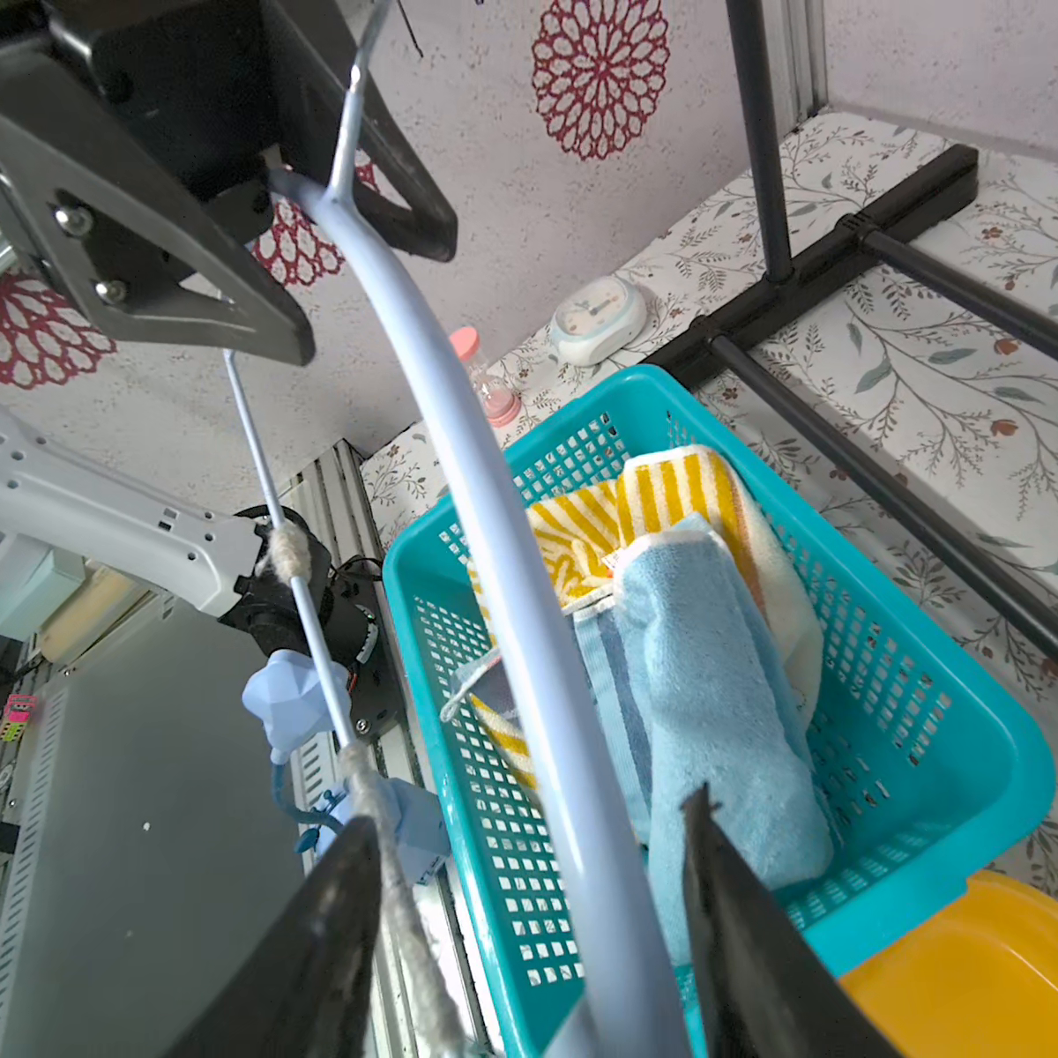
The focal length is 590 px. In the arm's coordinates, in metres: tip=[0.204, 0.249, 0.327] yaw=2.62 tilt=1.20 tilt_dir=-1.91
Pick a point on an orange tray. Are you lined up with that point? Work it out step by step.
Orange tray: pixel (1001, 982)
Where the gripper would land, going straight down: (785, 991)
Error right in the image ≈ 0.098 m
Error up in the image ≈ 0.001 m
Image right, in the arm's axes = (cos(yaw), sin(yaw)) = (cos(2.62), sin(2.62)) = (-0.867, 0.498)
Image up, in the arm's axes = (-sin(yaw), cos(yaw)) = (-0.498, -0.867)
Move = error right × image right + error up × image up = 0.098 × (-0.867, 0.498) + 0.001 × (-0.498, -0.867) = (-0.085, 0.048) m
Target = tip + move = (0.204, 0.249) + (-0.085, 0.048) = (0.119, 0.297) m
Length of the move = √((-0.085)² + 0.048²) = 0.098 m
Lined up (within 0.02 m)? 0.098 ≥ 0.02, so no
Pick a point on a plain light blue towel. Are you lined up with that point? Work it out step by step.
Plain light blue towel: pixel (707, 689)
Where the gripper would land, going straight down: (785, 991)
Error right in the image ≈ 0.012 m (measured in the arm's xy plane; from this camera angle, the point appears left of the landing spot)
Error up in the image ≈ 0.081 m
Image right, in the arm's axes = (cos(yaw), sin(yaw)) = (cos(2.62), sin(2.62)) = (-0.867, 0.498)
Image up, in the arm's axes = (-sin(yaw), cos(yaw)) = (-0.498, -0.867)
Move = error right × image right + error up × image up = 0.012 × (-0.867, 0.498) + 0.081 × (-0.498, -0.867) = (-0.051, -0.064) m
Target = tip + move = (0.204, 0.249) + (-0.051, -0.064) = (0.153, 0.185) m
Length of the move = √((-0.051)² + (-0.064)²) = 0.082 m
Lined up (within 0.02 m)? 0.082 ≥ 0.02, so no
